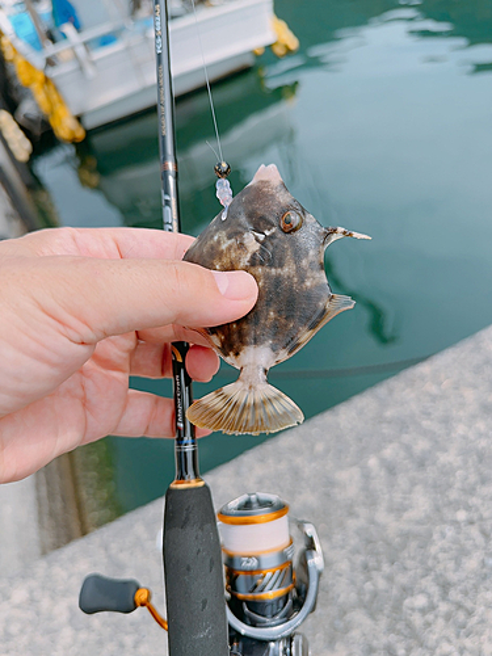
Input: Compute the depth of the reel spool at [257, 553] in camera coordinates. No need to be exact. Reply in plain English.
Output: The reel spool at [257, 553] has a depth from the camera of 32 cm.
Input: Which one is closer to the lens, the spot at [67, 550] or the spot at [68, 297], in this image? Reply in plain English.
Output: In the depth comparison of the spot at [67, 550] and the spot at [68, 297], the closer one is the spot at [68, 297].
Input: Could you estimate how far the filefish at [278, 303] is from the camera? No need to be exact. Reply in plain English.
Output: The filefish at [278, 303] sits 28 cm from the camera.
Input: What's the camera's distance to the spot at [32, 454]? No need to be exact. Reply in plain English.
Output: Seen from the camera, the spot at [32, 454] lies at a depth of 32 cm.
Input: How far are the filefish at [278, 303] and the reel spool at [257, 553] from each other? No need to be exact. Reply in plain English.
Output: The reel spool at [257, 553] lies at a distance from the filefish at [278, 303] of about 11 cm.
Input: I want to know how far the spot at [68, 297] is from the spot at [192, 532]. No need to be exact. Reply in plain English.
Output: distance from the spot at [68, 297] to the spot at [192, 532] is roughly 10 cm
